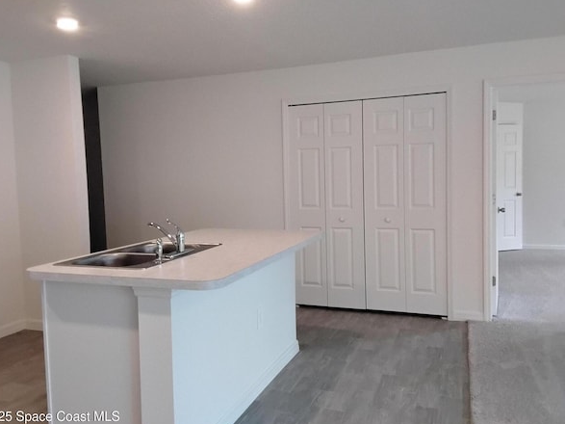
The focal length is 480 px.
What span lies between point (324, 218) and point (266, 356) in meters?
1.73

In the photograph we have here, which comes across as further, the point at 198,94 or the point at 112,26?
the point at 198,94

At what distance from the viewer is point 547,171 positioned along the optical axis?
7146 millimetres

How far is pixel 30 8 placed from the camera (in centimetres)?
266

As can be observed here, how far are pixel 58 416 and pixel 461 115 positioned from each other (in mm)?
3371

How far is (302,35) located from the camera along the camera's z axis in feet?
10.8

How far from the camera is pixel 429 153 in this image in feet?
12.8

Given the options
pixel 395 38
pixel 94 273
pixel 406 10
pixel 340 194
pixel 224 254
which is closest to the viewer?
pixel 94 273

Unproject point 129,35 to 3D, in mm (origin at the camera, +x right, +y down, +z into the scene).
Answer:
(-1042, -1203, 3226)

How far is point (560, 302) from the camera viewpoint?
4281 mm

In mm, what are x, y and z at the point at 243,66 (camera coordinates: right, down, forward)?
(-341, -1282, 4202)

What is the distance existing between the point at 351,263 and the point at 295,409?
1.92 meters

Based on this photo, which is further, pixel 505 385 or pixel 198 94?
pixel 198 94

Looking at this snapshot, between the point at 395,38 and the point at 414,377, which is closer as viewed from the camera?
the point at 414,377

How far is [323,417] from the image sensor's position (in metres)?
2.40

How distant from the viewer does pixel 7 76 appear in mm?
3874

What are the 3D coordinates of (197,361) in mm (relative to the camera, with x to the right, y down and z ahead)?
(-372, 657, 2098)

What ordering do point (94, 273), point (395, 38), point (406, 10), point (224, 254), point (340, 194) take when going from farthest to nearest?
point (340, 194) > point (395, 38) > point (406, 10) > point (224, 254) > point (94, 273)

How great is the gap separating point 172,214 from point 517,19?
134 inches

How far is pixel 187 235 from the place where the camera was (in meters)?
3.29

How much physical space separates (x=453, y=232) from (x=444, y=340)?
882mm

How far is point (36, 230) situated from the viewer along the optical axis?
3.95 metres

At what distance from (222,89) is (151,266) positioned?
2802mm
